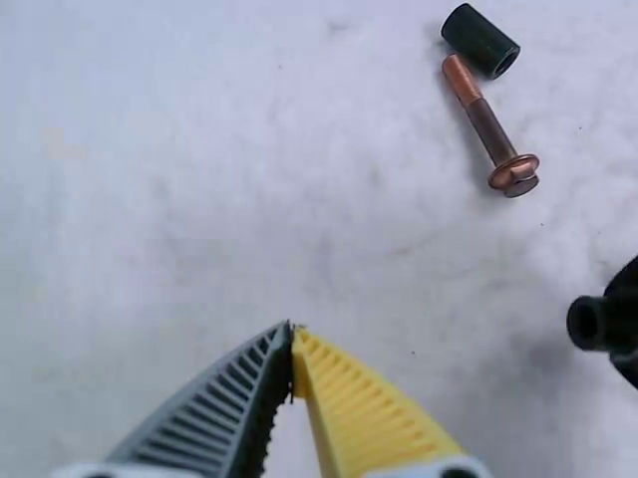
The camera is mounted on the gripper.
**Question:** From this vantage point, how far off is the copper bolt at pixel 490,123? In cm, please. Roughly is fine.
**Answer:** about 19cm

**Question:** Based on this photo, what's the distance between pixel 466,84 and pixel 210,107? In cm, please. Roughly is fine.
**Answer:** about 11cm

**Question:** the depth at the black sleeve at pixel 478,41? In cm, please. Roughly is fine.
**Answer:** about 20cm

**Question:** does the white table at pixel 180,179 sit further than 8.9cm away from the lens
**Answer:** yes

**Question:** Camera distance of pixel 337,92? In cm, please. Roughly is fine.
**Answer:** about 20cm

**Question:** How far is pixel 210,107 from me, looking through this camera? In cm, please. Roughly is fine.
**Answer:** about 20cm

